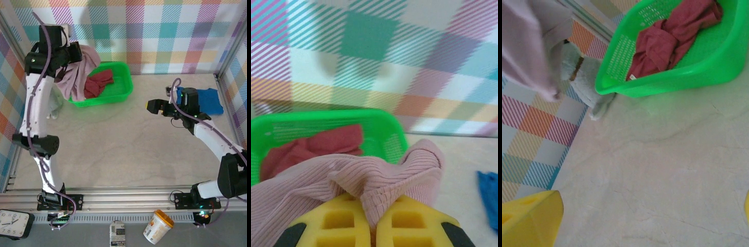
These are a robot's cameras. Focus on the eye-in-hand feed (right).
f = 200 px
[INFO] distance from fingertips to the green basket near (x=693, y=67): 228 millimetres
